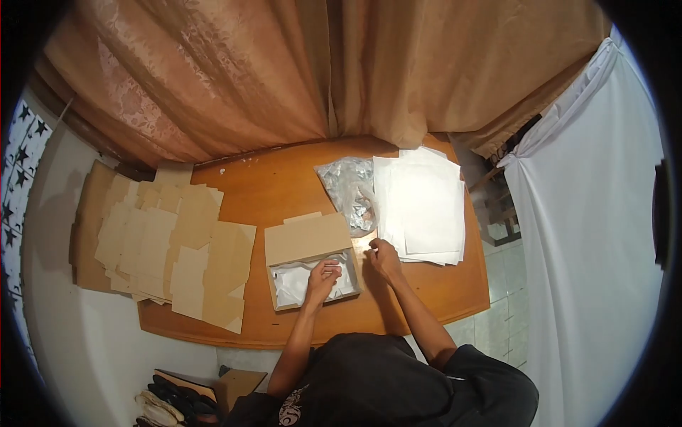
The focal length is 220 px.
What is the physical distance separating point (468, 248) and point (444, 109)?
523mm

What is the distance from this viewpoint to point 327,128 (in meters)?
0.77

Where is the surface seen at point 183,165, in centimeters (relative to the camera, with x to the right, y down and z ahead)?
(-68.4, -21.9, 79.6)

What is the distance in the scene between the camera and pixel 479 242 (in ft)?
2.31

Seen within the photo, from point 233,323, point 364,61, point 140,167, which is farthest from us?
point 140,167

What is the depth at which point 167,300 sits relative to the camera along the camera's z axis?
617 millimetres

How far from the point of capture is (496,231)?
4.479 feet

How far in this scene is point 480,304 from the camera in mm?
618

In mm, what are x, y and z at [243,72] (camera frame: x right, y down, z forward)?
(-223, -344, 416)

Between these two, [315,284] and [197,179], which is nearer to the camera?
[315,284]

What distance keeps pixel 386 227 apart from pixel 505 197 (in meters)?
1.25

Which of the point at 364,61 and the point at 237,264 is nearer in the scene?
the point at 364,61

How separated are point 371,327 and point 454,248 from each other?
0.38 meters

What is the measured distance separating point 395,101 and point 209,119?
0.57m

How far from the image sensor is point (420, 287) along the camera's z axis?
667 mm

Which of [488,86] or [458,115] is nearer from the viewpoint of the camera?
[488,86]

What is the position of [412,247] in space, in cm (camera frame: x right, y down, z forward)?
(25.4, 10.8, 67.9)

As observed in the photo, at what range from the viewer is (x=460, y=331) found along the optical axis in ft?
3.93

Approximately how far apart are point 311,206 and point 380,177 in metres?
0.27

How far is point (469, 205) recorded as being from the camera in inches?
29.10

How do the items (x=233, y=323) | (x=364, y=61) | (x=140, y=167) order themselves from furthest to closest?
1. (x=140, y=167)
2. (x=233, y=323)
3. (x=364, y=61)

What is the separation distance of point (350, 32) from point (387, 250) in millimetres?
545

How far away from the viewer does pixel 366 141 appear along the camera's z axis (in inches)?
34.00
